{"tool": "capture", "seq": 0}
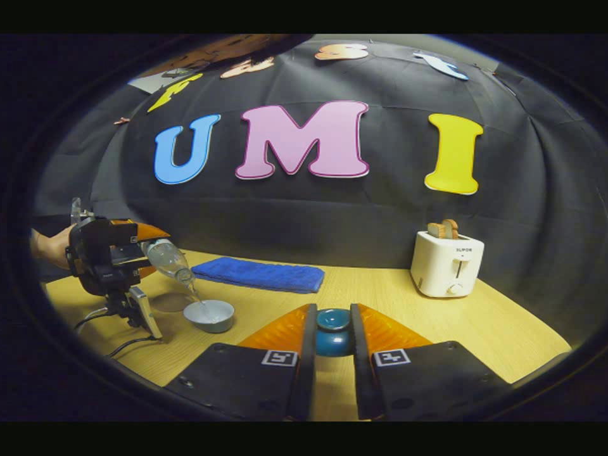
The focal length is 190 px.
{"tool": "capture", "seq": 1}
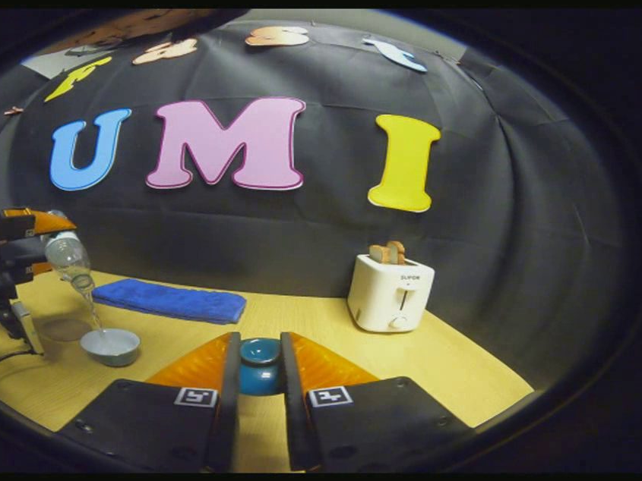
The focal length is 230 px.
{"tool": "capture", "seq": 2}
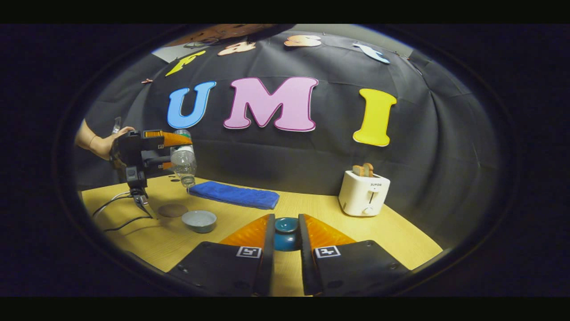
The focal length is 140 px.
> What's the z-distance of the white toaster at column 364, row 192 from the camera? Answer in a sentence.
The white toaster at column 364, row 192 sits 341 mm from the camera.
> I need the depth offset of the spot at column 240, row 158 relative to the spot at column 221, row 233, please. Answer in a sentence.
How much farther the spot at column 240, row 158 is than the spot at column 221, row 233 from the camera: 308 mm.
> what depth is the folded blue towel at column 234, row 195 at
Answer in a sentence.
The depth of the folded blue towel at column 234, row 195 is 455 mm.
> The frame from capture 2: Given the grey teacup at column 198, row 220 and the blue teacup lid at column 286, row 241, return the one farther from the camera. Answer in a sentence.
Between the grey teacup at column 198, row 220 and the blue teacup lid at column 286, row 241, the one lying at greater depth is the grey teacup.
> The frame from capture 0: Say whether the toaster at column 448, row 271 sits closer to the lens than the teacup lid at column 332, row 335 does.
no
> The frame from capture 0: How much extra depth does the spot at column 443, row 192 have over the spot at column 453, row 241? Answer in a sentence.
Depth-wise, the spot at column 443, row 192 exceeds the spot at column 453, row 241 by 121 mm.
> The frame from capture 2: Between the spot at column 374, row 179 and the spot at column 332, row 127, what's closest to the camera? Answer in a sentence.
Out of the spot at column 374, row 179 and the spot at column 332, row 127, closest to the camera is the spot at column 374, row 179.
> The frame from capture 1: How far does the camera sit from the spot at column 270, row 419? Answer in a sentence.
The spot at column 270, row 419 lies at roughly 149 mm from the camera.
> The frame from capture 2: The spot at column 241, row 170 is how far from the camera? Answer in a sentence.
From the lens, the spot at column 241, row 170 is about 570 mm away.
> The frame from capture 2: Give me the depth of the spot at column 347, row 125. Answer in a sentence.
The spot at column 347, row 125 sits 456 mm from the camera.
